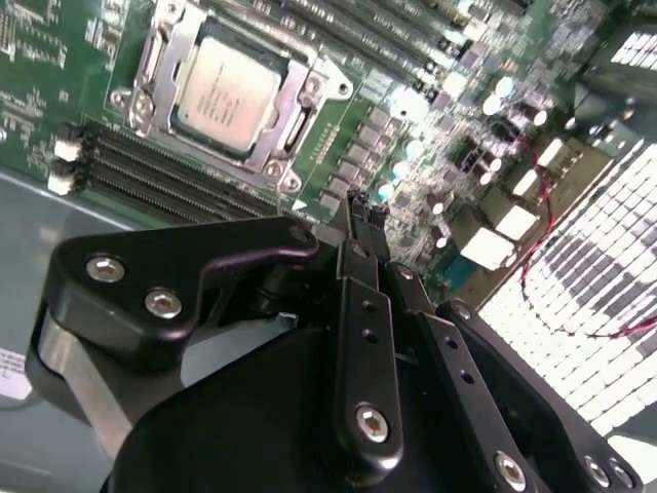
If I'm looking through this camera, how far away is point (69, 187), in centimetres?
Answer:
21 centimetres.
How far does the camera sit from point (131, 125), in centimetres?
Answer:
20 centimetres.
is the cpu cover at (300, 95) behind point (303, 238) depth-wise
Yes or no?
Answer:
Yes.
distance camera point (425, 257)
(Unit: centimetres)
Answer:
24 centimetres.
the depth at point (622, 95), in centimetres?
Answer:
17 centimetres.
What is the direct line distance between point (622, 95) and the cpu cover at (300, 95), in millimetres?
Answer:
142 millimetres.
